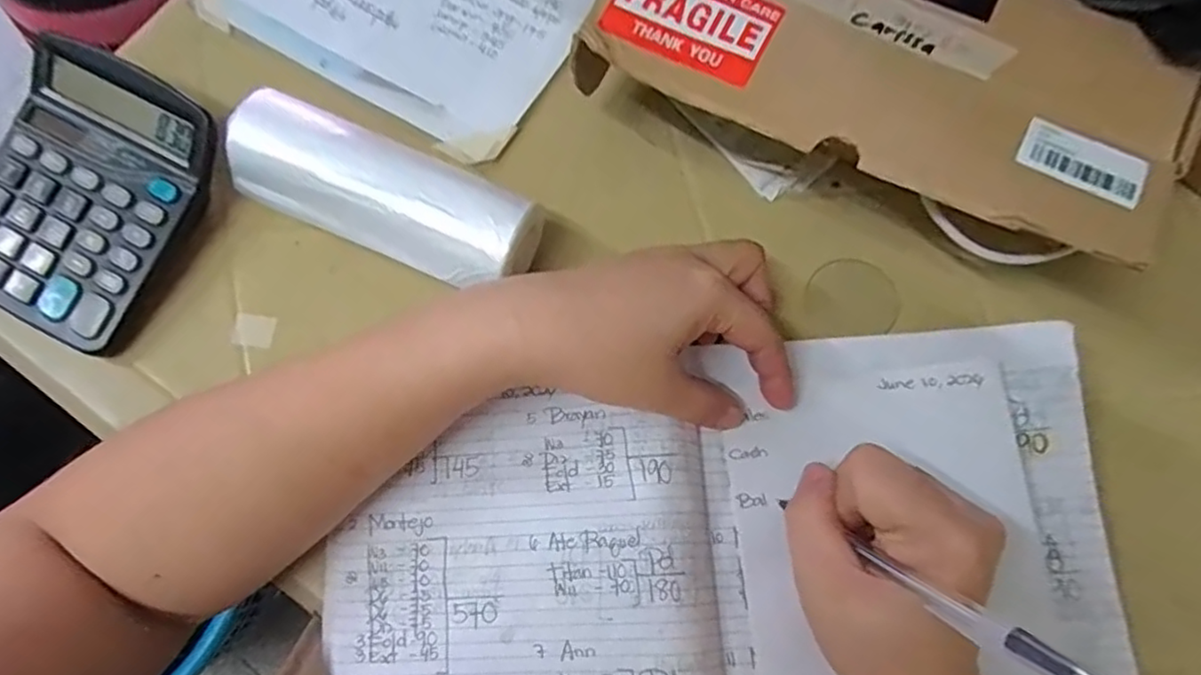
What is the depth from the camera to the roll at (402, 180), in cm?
32.9
